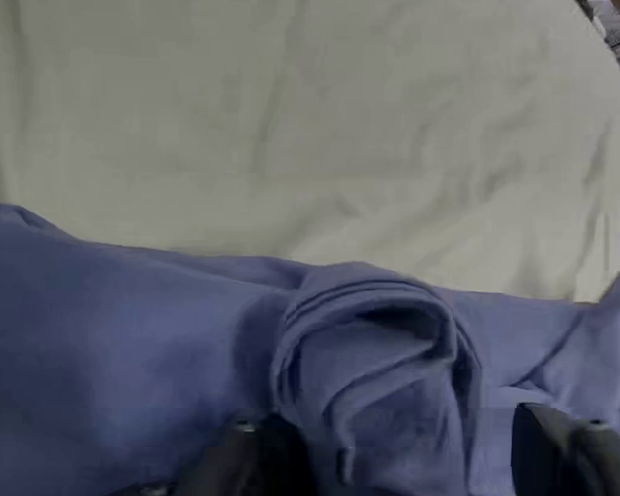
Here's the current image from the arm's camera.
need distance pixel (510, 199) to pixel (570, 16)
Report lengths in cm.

67.8 centimeters.

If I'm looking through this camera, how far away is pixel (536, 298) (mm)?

200 millimeters.

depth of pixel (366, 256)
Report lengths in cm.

15.4 centimeters.

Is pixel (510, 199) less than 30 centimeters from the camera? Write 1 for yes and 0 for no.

1

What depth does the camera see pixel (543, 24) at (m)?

0.359 meters.

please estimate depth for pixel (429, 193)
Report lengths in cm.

17.9 centimeters.

